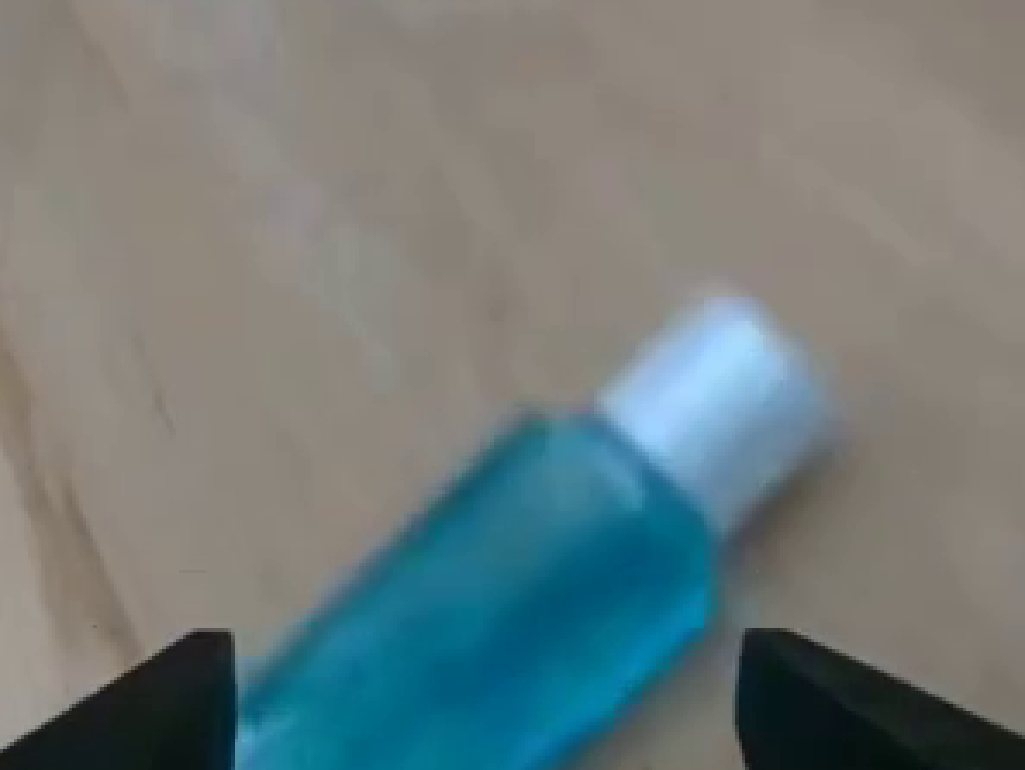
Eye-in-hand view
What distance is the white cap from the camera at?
13.5cm, roughly.
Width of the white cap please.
Just about 2.4cm.
